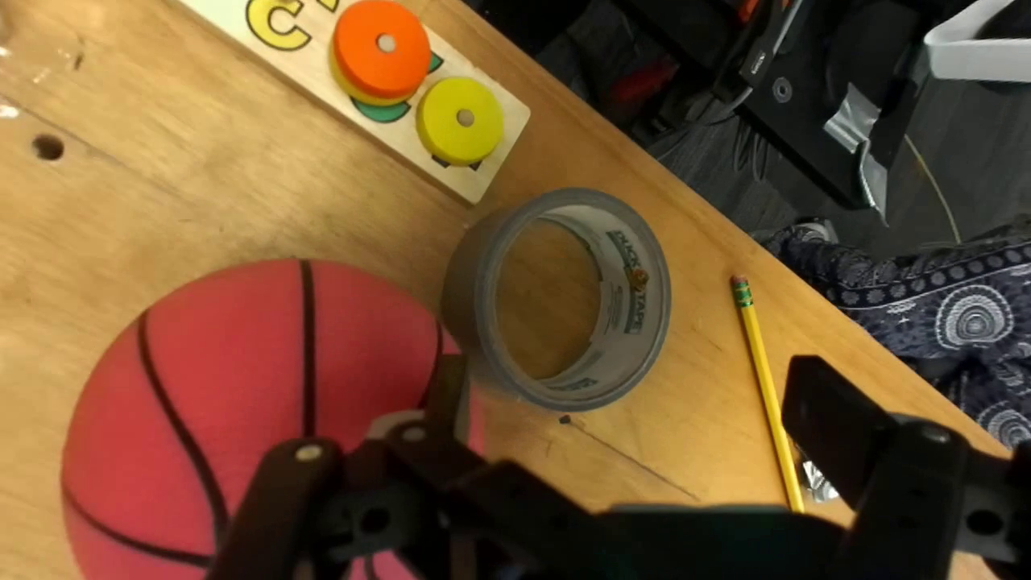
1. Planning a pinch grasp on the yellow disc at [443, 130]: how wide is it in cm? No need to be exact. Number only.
4
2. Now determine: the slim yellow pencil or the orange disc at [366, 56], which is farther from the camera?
slim yellow pencil
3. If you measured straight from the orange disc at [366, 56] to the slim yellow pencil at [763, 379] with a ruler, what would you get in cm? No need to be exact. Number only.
26
